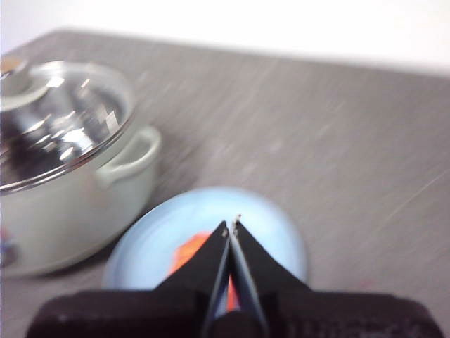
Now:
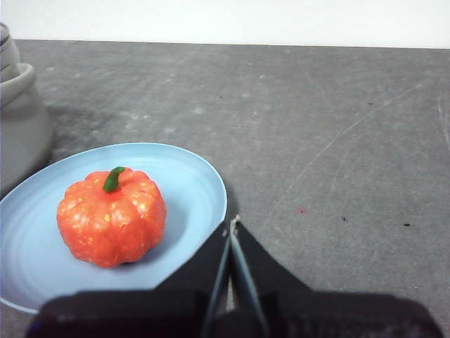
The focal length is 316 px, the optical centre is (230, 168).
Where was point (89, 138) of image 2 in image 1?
[182, 168]
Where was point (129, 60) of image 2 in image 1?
[212, 71]
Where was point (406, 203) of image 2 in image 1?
out of view
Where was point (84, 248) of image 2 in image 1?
hidden
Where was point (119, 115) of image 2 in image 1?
[205, 144]
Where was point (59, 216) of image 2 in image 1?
hidden
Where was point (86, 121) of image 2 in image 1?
[177, 149]
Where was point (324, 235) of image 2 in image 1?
hidden
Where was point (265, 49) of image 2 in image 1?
[346, 65]
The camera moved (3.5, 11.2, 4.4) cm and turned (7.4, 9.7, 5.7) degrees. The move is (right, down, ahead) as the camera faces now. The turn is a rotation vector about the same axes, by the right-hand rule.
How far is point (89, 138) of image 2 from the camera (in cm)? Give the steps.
In image 1: (182, 168)
Lens distortion: small
With the camera's turn undone = (182, 168) rotated by (-7.4, -9.7, -5.7) degrees = (127, 218)
Parallax in y = 218 − 138 = 80 px
Pixels from centre = 218 − 168 = 50 px
Depth = (focal length × move down − pixels from centre × move ahead) / parallax = (316 × 11.2 − 50 × 4.4) / 80 = (3539.2 − 220) / 80 = 3319.2 / 80 = 41.5 cm
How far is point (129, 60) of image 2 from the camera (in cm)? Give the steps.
In image 1: (212, 71)
Lens distortion: small
With the camera's turn undone = (212, 71) rotated by (-7.4, -9.7, -5.7) degrees = (151, 117)
Parallax in y = 117 − 60 = 57 px
Pixels from centre = 117 − 168 = -51 px
Depth = (focal length × move down − pixels from centre × move ahead) / parallax = (316 × 11.2 − (-51) × 4.4) / 57 = (3539.2 − (-224.4)) / 57 = 3763.6 / 57 = 66.0 cm
